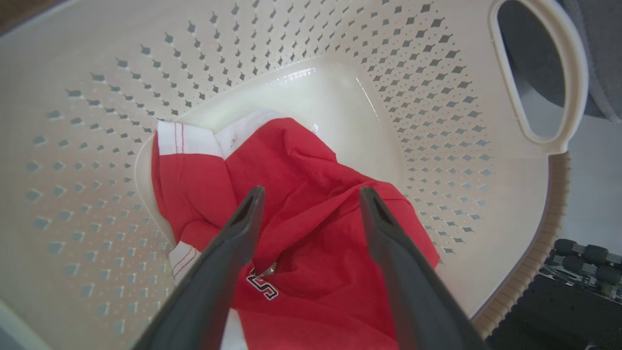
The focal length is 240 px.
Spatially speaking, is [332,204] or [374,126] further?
[374,126]

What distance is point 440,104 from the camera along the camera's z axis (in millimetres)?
205

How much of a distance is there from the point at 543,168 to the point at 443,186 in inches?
3.02

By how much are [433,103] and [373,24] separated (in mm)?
85

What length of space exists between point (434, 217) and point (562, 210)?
0.09 m

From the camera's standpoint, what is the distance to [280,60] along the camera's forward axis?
0.22 meters

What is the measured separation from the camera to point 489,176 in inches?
7.65

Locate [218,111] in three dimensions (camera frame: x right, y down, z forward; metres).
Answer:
(-0.090, -0.071, 0.223)

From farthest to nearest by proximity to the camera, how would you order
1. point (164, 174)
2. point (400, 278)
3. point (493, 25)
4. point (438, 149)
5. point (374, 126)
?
point (374, 126), point (438, 149), point (164, 174), point (493, 25), point (400, 278)

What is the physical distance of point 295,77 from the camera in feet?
0.81

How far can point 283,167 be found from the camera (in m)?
0.20

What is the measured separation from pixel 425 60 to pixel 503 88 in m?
0.06

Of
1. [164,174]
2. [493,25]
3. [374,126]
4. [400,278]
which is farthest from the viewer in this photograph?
[374,126]

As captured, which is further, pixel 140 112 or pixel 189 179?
pixel 189 179

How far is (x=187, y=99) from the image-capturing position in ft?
0.62

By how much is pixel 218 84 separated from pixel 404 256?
196 millimetres

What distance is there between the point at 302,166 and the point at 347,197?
0.149 ft

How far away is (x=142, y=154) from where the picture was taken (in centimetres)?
18.8

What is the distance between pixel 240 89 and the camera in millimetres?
223

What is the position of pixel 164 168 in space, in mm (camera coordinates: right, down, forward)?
(-123, -14, 193)

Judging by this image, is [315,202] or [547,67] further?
[547,67]

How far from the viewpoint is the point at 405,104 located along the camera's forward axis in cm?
23.1

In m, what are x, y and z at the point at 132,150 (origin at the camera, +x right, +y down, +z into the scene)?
(-0.140, -0.027, 0.178)
